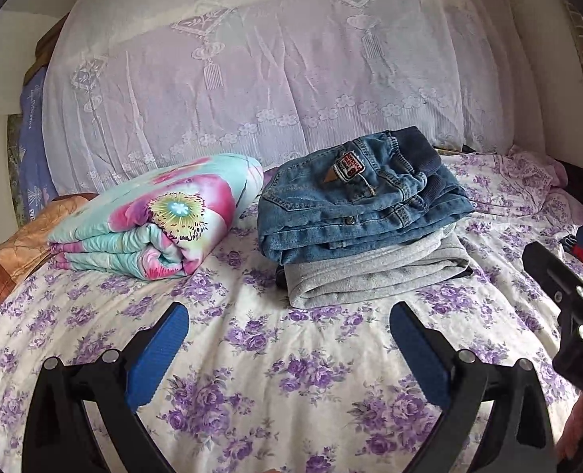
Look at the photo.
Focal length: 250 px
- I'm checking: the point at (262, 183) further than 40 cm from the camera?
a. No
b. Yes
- b
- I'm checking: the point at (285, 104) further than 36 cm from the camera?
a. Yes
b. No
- a
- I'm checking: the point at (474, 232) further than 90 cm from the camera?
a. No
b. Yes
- a
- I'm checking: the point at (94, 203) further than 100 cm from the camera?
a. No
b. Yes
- a
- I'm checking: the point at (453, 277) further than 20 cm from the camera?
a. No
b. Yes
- b
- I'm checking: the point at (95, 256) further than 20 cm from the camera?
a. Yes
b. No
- a
